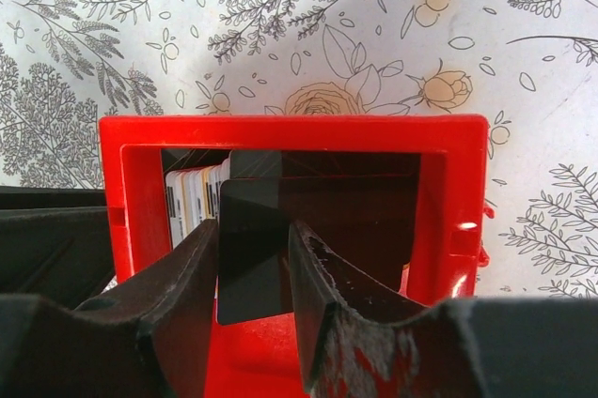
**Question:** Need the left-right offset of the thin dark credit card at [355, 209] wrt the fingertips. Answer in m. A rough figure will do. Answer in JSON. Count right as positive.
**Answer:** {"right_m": 0.04}

